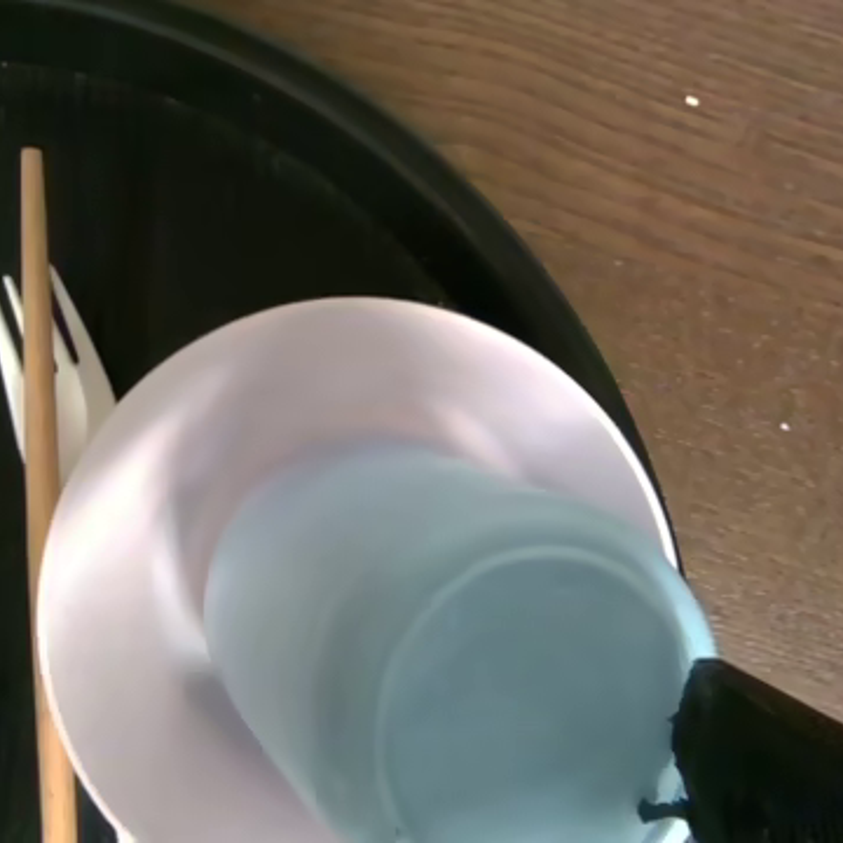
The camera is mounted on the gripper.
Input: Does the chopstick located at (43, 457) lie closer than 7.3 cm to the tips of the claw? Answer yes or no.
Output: no
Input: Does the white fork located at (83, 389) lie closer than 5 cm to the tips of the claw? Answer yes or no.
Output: no
